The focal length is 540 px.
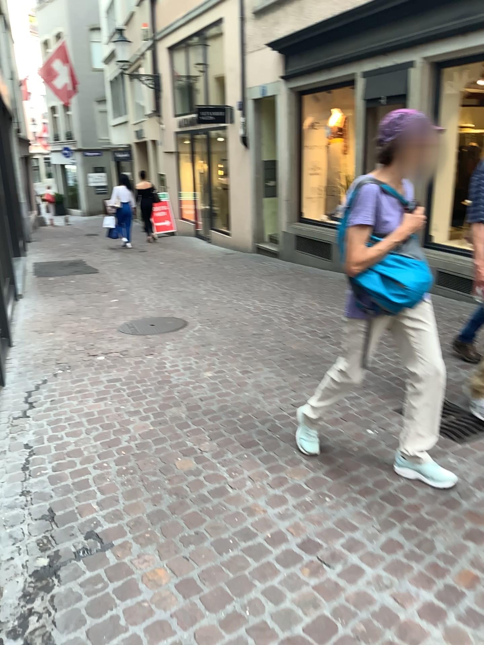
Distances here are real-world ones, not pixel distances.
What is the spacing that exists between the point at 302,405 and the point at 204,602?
1.33 meters

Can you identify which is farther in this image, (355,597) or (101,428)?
(101,428)

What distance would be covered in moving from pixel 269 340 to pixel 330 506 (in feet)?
8.02

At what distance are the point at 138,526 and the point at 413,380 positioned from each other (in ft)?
4.53

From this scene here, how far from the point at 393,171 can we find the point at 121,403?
2.25 meters

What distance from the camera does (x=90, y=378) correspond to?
398 cm

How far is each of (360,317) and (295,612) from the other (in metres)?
1.20

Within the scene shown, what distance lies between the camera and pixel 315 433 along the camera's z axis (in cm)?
289

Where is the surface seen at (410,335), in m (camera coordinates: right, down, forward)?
(0.77, 0.09, 2.44)

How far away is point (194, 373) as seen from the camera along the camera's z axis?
4.02 metres

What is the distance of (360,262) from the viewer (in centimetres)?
227

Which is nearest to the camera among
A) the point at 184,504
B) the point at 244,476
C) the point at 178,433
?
the point at 184,504

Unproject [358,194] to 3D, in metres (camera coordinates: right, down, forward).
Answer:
(0.49, -0.51, 2.27)

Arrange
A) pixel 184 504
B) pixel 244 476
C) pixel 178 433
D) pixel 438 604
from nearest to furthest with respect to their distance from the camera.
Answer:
pixel 438 604
pixel 184 504
pixel 244 476
pixel 178 433

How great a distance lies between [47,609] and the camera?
6.05 feet

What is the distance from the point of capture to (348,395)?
348cm

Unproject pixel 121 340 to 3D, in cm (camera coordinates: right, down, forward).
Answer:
(-108, 22, 485)

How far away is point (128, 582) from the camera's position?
195cm

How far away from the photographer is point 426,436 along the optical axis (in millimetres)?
2520

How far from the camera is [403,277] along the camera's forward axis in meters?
2.27

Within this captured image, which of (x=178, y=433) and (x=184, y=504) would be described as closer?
(x=184, y=504)

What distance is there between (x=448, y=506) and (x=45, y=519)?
175 centimetres

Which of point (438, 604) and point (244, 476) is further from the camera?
point (244, 476)
